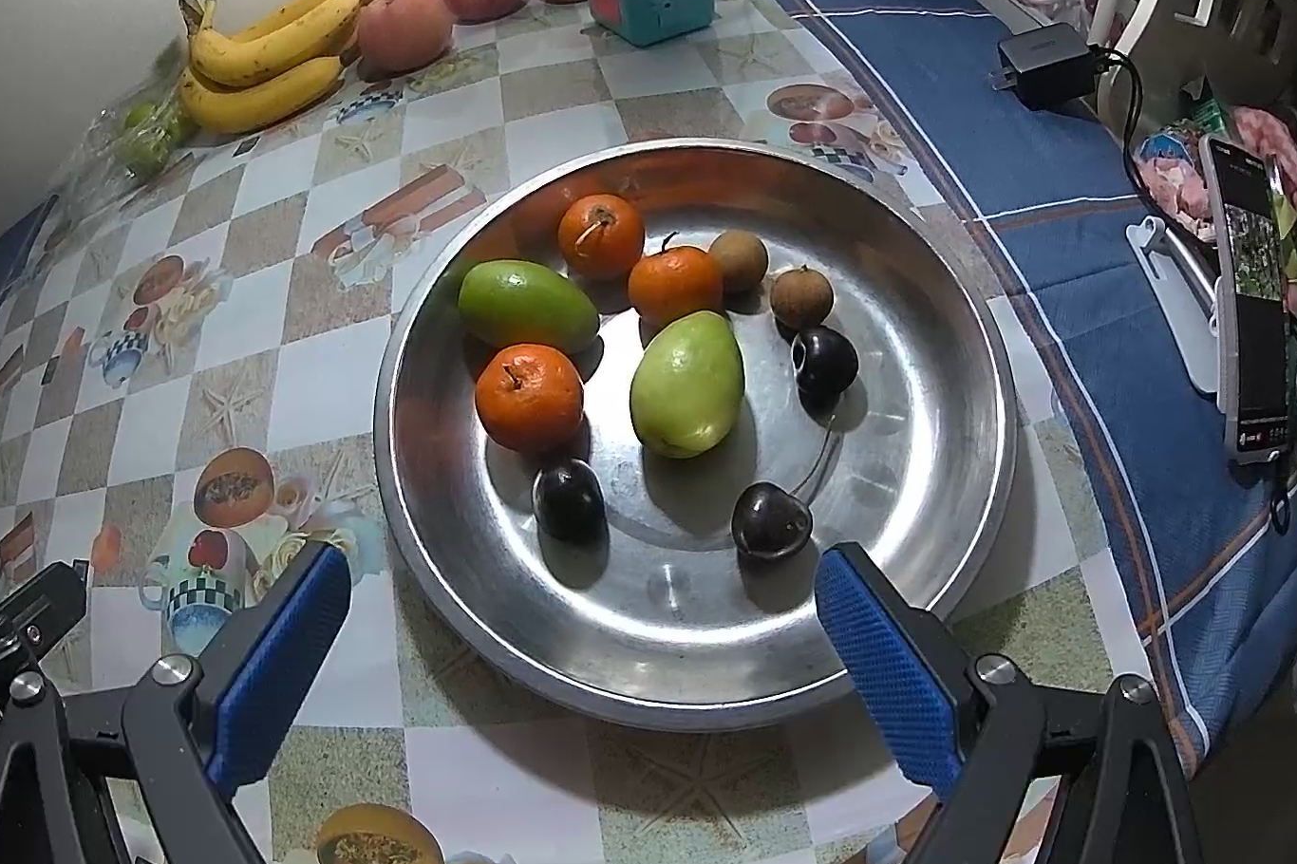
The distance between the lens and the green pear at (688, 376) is 18.9 cm.
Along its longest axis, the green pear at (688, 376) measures 5.4 cm.
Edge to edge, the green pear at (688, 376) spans 3.7 cm.
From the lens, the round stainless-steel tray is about 18.3 cm away.
